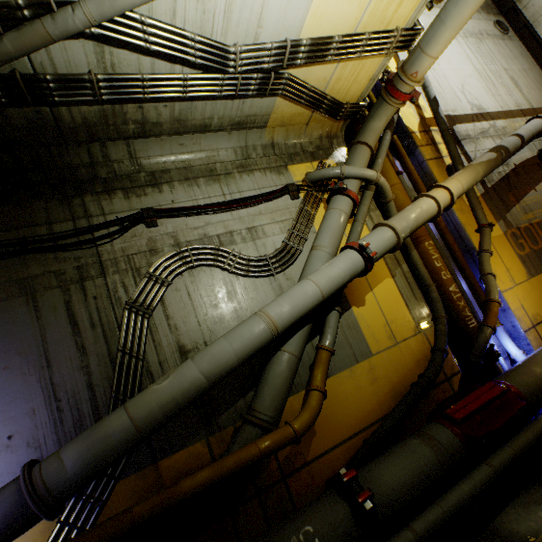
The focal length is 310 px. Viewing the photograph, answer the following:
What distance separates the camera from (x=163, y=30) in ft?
13.2

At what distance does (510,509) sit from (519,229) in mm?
7861

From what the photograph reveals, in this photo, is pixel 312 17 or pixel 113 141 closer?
pixel 312 17

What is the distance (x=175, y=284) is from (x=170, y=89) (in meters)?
3.09

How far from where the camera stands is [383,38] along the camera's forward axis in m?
5.49

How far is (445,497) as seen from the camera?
12.5ft

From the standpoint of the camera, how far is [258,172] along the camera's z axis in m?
6.75

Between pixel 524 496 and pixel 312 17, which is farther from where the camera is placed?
pixel 312 17

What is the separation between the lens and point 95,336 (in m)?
4.72

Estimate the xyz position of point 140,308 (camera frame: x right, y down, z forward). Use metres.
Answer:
(-2.09, 0.60, 4.96)

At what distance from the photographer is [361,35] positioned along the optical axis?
207 inches

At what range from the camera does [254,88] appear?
5455mm

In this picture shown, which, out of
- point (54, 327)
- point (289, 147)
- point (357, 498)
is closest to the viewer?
point (357, 498)

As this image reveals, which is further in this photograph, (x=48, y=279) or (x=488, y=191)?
(x=488, y=191)

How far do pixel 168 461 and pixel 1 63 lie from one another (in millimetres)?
5411

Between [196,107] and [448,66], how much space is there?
33.3ft

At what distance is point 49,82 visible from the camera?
13.6 ft

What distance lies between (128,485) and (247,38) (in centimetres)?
664

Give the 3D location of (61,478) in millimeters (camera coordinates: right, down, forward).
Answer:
(-2118, 2102, 3093)

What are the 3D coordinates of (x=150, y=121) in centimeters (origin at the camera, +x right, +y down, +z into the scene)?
(-207, -258, 542)

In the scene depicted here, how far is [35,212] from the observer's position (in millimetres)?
5099

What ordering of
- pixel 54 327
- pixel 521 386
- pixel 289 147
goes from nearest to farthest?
pixel 54 327, pixel 521 386, pixel 289 147

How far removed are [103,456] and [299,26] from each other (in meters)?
6.36
